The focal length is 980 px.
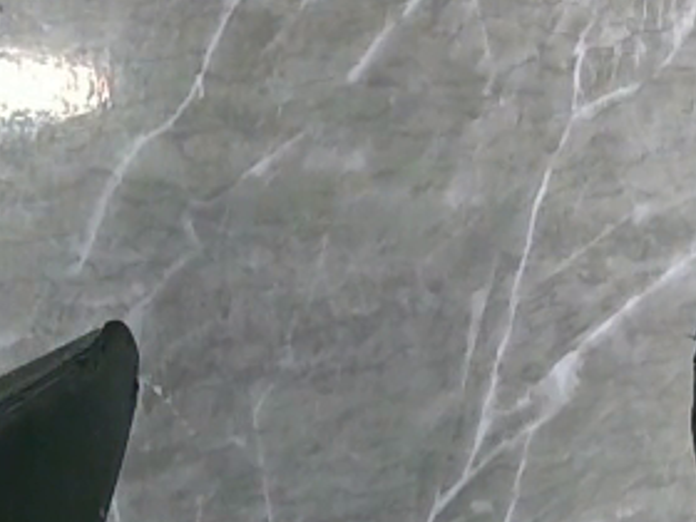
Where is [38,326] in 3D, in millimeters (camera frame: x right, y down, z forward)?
(-91, 20, 301)

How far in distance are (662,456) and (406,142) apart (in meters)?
0.157

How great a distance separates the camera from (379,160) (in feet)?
1.062

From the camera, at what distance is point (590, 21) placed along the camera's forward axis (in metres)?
0.340

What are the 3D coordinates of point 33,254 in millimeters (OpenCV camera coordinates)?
(-92, -2, 298)

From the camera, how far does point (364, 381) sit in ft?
1.081

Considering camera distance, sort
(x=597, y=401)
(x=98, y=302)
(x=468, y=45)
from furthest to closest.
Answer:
(x=597, y=401) → (x=468, y=45) → (x=98, y=302)

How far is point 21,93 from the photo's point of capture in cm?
29.3

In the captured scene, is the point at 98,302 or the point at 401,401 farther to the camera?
the point at 401,401

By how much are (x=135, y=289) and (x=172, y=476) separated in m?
0.061

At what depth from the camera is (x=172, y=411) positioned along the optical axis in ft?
1.029

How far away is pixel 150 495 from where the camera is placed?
0.314 metres

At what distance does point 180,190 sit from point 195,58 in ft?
0.134

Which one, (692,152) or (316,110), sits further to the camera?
(692,152)

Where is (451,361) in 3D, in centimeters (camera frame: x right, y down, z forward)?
(3.6, 3.5, 33.7)

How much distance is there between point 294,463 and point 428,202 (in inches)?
3.84

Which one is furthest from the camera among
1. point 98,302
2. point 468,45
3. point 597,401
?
point 597,401

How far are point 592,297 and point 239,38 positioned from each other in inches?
6.07

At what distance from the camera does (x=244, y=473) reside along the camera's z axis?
322 mm

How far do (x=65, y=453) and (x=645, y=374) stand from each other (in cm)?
27.5

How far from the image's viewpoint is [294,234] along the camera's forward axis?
319mm

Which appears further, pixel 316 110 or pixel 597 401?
pixel 597 401

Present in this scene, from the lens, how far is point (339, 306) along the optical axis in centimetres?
32.5
